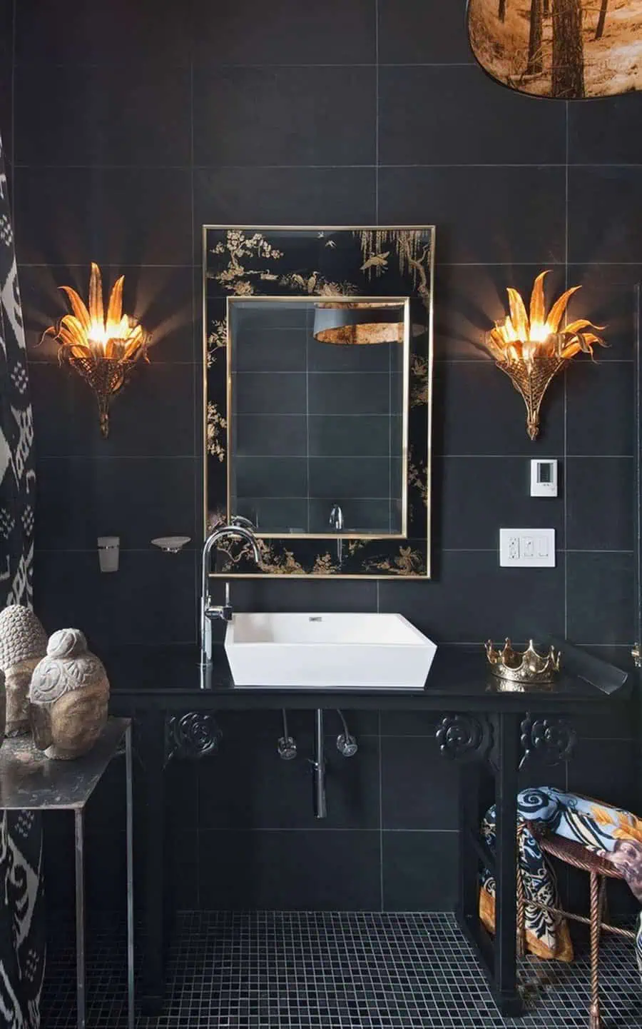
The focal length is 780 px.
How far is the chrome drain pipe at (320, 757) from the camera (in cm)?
230.7
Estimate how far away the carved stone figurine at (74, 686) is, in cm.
152.8
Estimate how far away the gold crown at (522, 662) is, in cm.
203.7
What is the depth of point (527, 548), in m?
2.482
